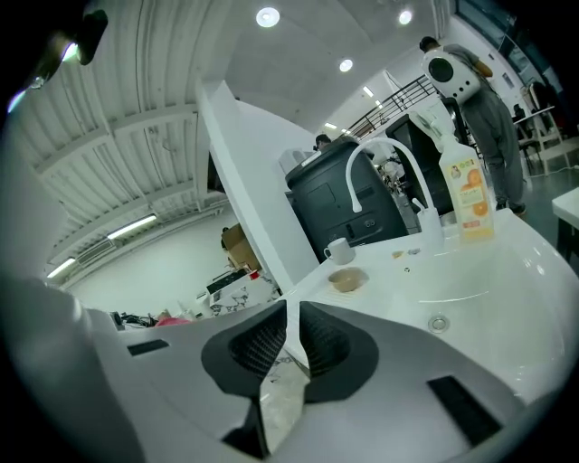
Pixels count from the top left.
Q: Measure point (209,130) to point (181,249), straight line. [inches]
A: ~151.9 inches
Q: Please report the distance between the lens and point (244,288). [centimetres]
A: ~91.4 centimetres
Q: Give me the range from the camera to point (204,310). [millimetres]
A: ~3062 millimetres
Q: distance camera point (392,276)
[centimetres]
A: ~34.7 centimetres
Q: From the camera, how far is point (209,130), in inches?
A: ~34.0 inches
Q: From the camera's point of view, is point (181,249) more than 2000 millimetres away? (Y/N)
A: Y
